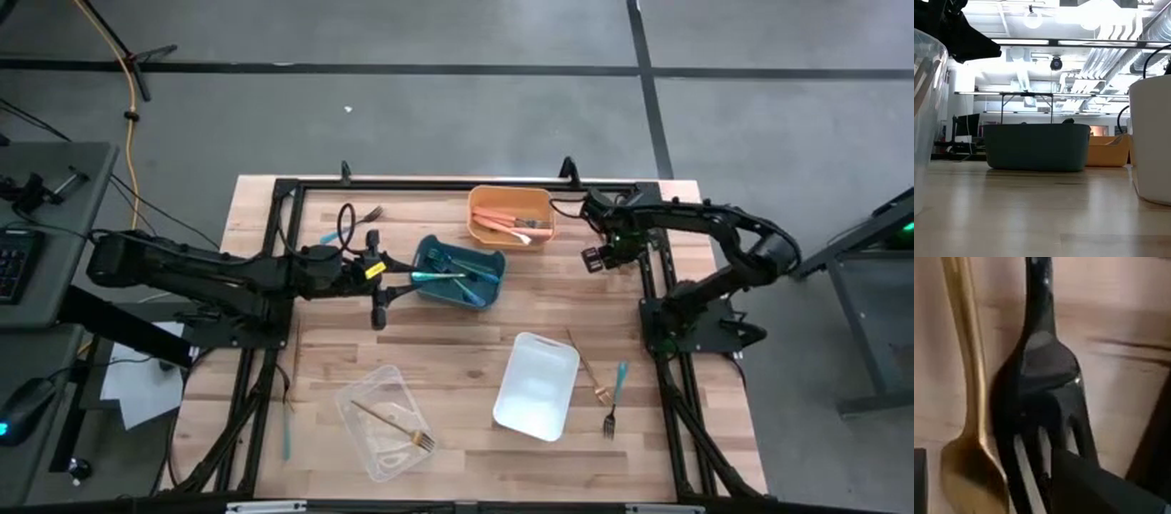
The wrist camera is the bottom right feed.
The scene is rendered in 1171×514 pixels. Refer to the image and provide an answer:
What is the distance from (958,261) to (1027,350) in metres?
0.03

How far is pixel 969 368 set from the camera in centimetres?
10.1

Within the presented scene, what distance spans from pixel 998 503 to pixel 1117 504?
0.04 meters

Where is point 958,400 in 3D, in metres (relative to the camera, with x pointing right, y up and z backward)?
(-0.020, -0.003, -0.105)

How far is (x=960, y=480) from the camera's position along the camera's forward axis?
0.363 ft

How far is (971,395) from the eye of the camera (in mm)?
103

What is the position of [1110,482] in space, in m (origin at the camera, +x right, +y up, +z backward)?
(0.012, -0.018, -0.089)

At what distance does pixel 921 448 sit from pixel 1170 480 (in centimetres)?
6.7

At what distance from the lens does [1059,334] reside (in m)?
0.11

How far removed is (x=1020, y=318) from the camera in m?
0.10

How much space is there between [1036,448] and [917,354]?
0.119ft

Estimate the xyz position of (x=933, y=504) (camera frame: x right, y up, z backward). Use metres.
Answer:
(-0.028, -0.031, -0.112)

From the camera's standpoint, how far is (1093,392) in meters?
0.12

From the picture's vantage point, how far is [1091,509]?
0.08 meters

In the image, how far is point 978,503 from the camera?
114 mm

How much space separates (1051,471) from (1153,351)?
0.04 m

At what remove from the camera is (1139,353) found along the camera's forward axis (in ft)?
0.40

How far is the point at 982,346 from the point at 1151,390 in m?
0.05
